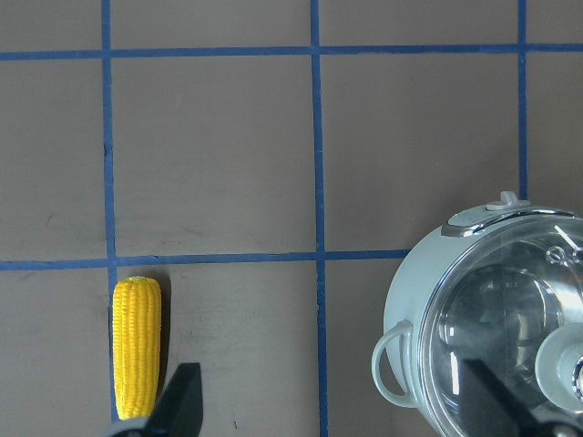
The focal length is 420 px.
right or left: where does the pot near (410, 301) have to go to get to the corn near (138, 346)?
left
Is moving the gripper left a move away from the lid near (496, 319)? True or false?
true
